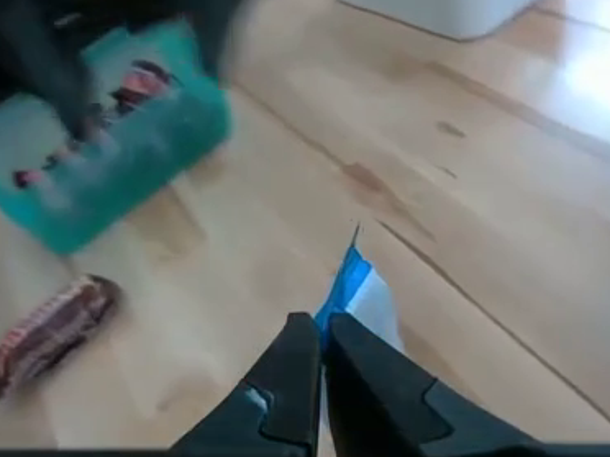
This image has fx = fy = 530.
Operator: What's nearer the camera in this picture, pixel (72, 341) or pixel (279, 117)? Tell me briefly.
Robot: pixel (72, 341)
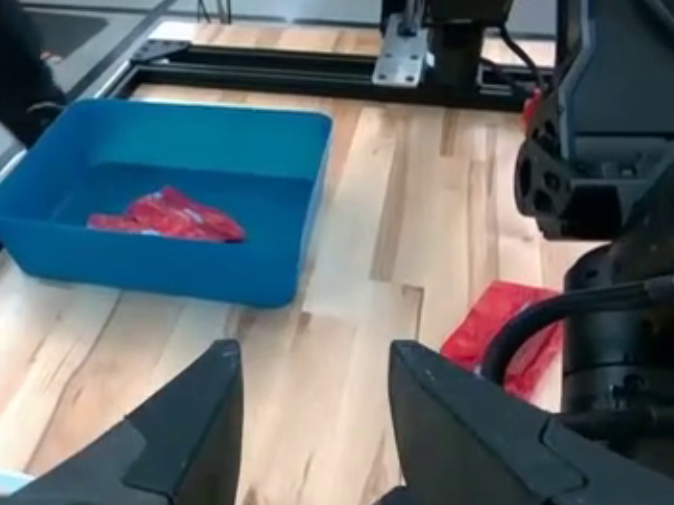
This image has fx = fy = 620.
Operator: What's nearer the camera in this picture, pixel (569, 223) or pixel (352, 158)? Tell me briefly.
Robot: pixel (569, 223)
